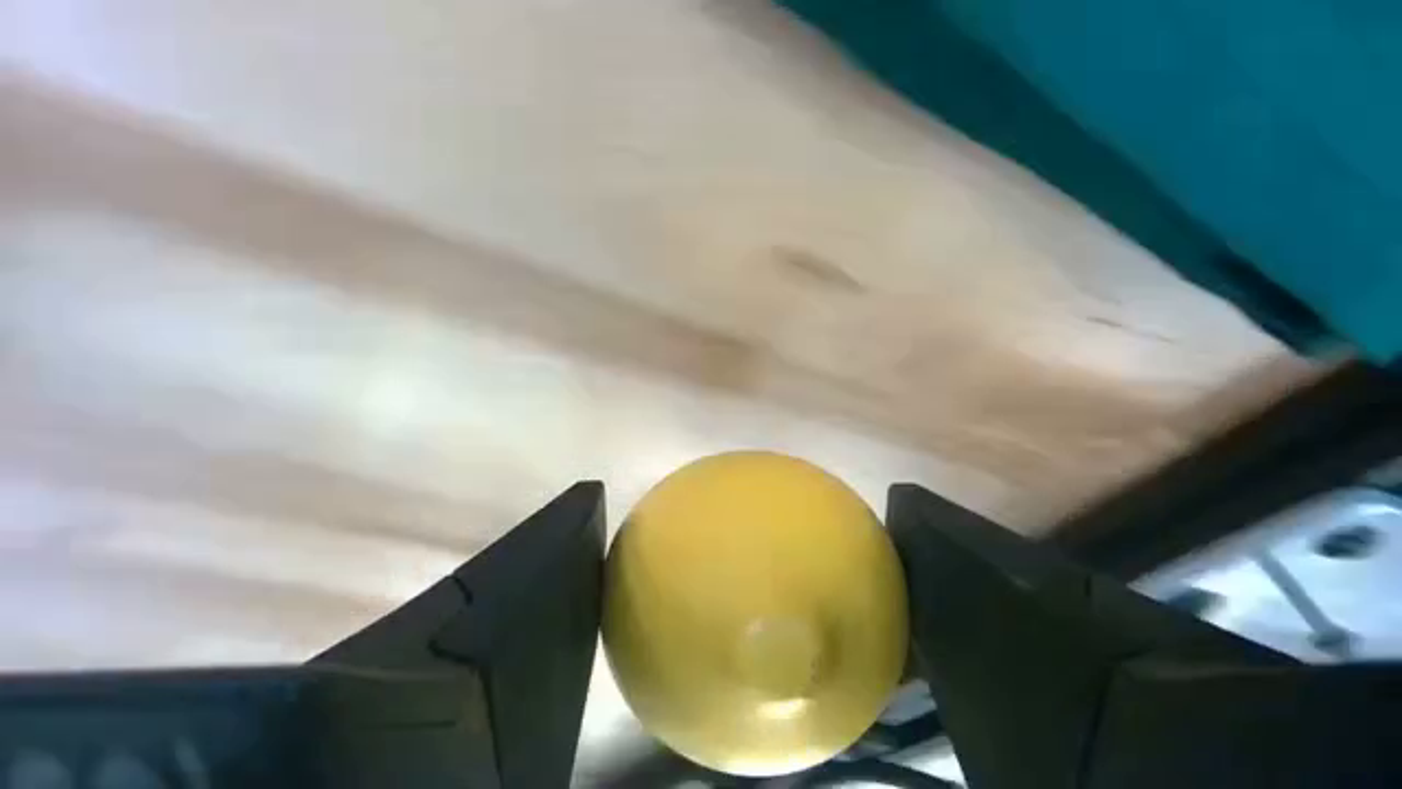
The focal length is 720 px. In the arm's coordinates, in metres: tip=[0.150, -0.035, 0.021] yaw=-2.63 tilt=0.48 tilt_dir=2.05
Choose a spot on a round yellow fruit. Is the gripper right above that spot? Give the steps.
Round yellow fruit: pixel (752, 573)
Going straight down, the gripper lands at: (769, 514)
Offset right in the image: about -0.004 m
Offset up in the image: about 0.015 m (measured in the arm's xy plane; from this camera angle, the point appears below the landing spot)
Image right, in the arm's axes = (cos(yaw), sin(yaw)) = (cos(-2.63), sin(-2.63)) = (-0.872, -0.490)
Image up, in the arm's axes = (-sin(yaw), cos(yaw)) = (0.490, -0.872)
Move = offset right * image right + offset up * image up = -0.004 * (-0.872, -0.490) + 0.015 * (0.490, -0.872) = (0.011, -0.011) m
Goal = tip + move = (0.150, -0.035) + (0.011, -0.011) = (0.161, -0.046) m
Length of the move = sqrt(0.011^2 + (-0.011)^2) = 0.016 m
Lined up (within 0.02 m)? 0.016 < 0.02, so yes
